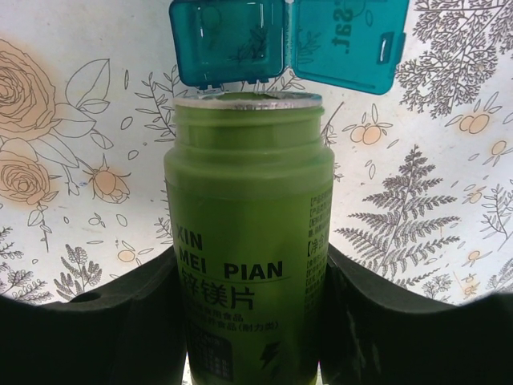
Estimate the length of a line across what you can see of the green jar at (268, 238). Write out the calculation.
Physical size ≈ 4.4 cm
Endpoints: (174, 238), (327, 238)
Apparent size = 327 - 174 = 153 px
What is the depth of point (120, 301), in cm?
6.6
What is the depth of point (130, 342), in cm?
6.7
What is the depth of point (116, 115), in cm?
13.6
